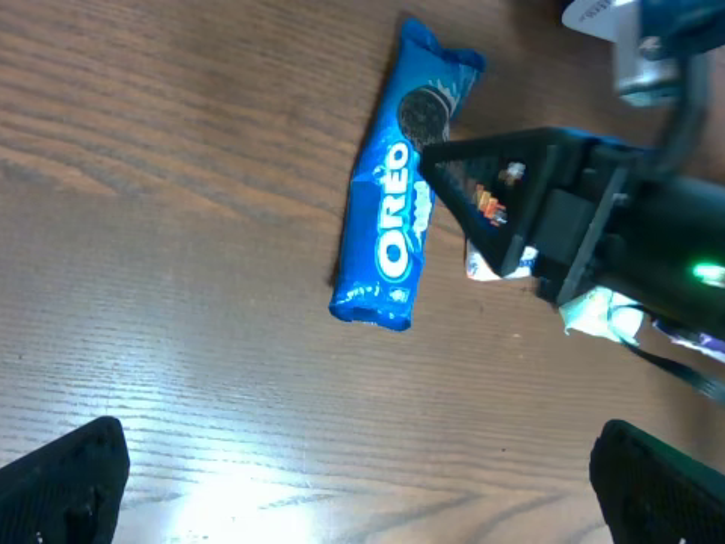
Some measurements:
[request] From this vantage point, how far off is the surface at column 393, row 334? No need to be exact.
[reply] 0.35 meters
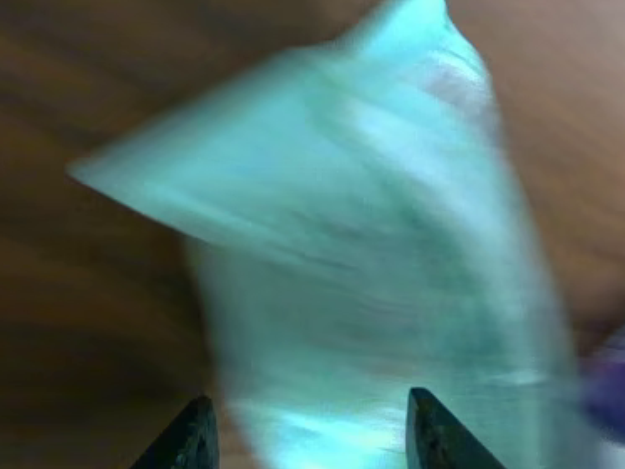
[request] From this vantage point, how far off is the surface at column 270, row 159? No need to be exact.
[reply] 0.11 meters
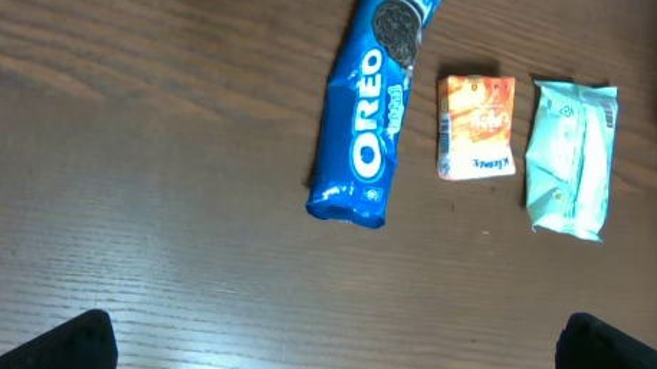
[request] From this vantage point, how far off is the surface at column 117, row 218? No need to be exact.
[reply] 0.30 meters
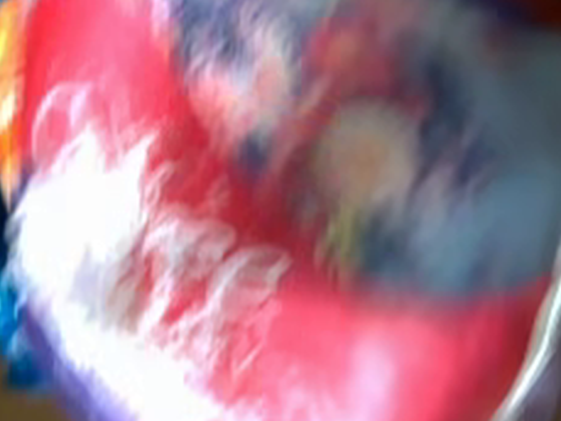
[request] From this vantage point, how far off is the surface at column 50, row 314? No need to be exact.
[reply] 0.15 meters
